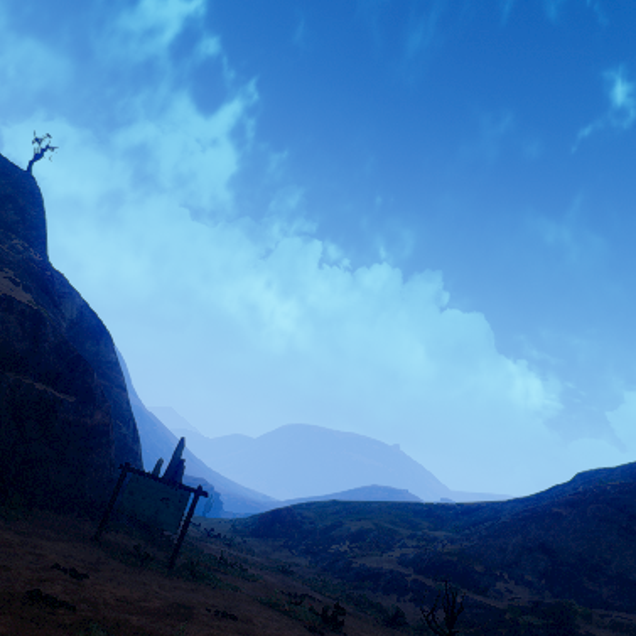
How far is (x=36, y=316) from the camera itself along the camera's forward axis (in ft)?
79.0

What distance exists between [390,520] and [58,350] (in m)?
35.7

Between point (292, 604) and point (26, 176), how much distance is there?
40.9m

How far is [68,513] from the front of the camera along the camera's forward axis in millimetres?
20348

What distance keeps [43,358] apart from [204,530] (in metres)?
27.0

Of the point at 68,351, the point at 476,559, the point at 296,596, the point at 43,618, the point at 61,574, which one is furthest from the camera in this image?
the point at 476,559

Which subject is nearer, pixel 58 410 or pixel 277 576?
pixel 58 410

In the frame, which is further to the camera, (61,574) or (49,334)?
(49,334)

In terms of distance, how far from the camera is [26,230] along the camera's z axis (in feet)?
136

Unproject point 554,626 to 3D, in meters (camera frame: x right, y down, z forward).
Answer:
(9.07, 11.53, 22.69)

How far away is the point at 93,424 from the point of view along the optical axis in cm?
2330

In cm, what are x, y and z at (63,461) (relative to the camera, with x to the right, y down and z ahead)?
(-945, 508, 2117)

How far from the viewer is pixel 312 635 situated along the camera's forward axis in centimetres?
1399

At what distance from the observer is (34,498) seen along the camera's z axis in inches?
735

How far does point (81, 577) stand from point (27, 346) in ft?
46.1

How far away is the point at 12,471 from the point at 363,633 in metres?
11.8

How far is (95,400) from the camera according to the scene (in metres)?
24.0

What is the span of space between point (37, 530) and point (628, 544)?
91.1ft

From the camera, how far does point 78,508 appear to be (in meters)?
21.1

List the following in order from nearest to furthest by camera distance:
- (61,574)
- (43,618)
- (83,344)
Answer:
1. (43,618)
2. (61,574)
3. (83,344)

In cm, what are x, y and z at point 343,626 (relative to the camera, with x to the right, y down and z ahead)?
(74, 870, 1718)

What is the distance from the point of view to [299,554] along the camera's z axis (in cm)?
4094

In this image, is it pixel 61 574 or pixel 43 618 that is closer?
pixel 43 618
